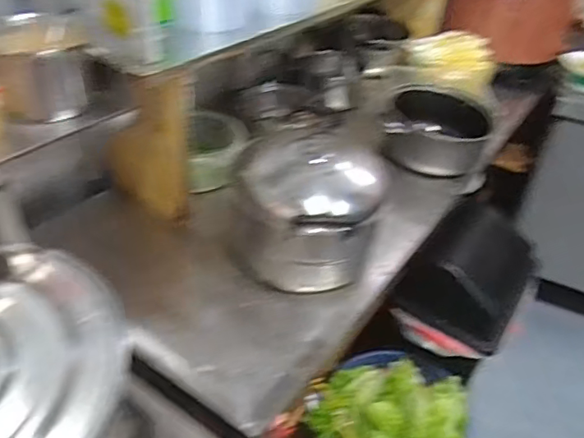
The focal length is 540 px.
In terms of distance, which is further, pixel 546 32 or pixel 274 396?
pixel 546 32

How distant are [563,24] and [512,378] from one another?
44.04 inches

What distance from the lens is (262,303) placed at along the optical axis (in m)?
0.82

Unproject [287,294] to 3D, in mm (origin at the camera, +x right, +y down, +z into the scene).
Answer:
(-7, 114, 820)

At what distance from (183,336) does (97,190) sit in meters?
0.38

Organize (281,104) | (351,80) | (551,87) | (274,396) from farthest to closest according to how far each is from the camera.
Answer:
(551,87), (351,80), (281,104), (274,396)

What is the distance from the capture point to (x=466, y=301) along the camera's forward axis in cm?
118.8

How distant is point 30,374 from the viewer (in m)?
0.55

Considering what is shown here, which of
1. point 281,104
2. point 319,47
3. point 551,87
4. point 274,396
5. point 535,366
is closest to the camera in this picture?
point 274,396

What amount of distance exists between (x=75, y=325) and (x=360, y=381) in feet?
2.57

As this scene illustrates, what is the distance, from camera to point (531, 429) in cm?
173.4

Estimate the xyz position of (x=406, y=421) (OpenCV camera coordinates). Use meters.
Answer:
(0.236, 0.413, 1.109)

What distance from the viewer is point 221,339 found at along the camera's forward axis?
773 mm

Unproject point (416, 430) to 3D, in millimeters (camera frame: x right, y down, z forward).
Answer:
(252, 426, 1094)

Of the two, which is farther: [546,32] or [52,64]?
[546,32]

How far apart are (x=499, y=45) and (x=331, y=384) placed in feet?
3.55

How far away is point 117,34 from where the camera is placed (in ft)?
2.44

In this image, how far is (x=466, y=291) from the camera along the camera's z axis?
1186 millimetres

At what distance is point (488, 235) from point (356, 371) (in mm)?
463

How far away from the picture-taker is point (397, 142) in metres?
1.15

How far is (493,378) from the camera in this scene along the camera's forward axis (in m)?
1.76

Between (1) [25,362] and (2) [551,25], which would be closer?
(1) [25,362]

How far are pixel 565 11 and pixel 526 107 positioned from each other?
0.940ft
